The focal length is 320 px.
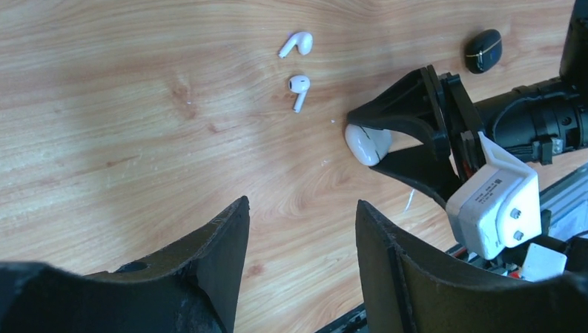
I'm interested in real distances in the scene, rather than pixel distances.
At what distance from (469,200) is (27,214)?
0.905 feet

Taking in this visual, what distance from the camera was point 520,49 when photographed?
17.35 inches

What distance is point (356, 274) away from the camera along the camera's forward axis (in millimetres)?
381

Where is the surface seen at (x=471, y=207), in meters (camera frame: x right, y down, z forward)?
(0.099, 0.023, 0.175)

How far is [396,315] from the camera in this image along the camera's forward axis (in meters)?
0.08

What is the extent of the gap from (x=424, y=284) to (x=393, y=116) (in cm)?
21.6

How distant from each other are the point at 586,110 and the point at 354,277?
27.4 centimetres

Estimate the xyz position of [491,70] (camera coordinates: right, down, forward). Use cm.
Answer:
(26.7, -12.9, 41.9)

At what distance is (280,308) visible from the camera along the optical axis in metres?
0.34

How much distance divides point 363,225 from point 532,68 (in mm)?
510

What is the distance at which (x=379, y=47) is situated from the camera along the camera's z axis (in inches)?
12.59

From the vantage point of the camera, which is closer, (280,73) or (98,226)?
(98,226)

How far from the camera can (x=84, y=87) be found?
211 millimetres

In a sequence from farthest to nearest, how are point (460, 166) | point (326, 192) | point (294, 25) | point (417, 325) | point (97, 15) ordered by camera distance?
point (326, 192) → point (294, 25) → point (460, 166) → point (97, 15) → point (417, 325)

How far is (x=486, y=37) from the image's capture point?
37.0cm

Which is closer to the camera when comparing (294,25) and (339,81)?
(294,25)

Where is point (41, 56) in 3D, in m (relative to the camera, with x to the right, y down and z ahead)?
(-0.153, -0.066, 0.198)

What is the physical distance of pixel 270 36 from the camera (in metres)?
0.26

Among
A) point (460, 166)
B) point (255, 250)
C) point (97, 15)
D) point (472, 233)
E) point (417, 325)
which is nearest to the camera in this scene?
point (417, 325)

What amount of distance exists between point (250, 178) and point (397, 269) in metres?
0.21

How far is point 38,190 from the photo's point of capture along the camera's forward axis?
21.2 cm

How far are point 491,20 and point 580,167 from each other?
0.48 meters

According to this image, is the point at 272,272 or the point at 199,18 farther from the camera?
the point at 272,272
